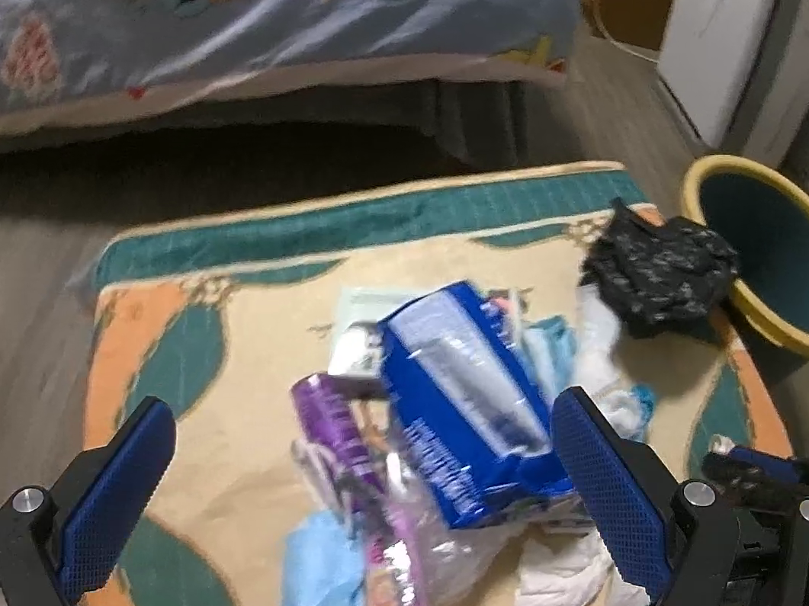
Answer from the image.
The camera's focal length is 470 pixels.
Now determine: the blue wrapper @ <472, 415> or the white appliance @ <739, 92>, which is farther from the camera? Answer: The white appliance
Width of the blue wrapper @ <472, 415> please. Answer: ~7.0 centimetres
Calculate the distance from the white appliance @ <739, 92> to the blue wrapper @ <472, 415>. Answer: ~92.3 centimetres
